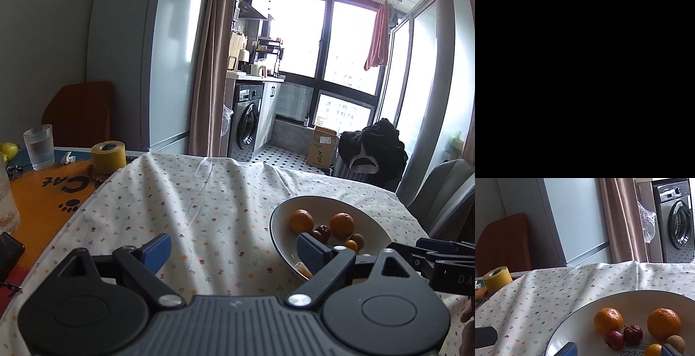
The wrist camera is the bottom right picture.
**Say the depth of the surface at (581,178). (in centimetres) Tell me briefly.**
Measured from the camera, the surface at (581,178) is 112.4 centimetres away.

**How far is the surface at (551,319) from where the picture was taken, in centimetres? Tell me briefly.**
Relative to the camera, the surface at (551,319) sits at a depth of 38.5 centimetres.

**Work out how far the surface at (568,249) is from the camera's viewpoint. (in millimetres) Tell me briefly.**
Along the camera's viewing axis, the surface at (568,249) is 1118 millimetres out.

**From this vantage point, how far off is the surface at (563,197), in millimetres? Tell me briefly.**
The z-distance from the camera to the surface at (563,197) is 1065 millimetres.

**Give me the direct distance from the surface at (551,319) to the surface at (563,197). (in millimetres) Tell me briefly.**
The surface at (551,319) and the surface at (563,197) are 814 millimetres apart.

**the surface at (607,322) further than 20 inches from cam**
No.

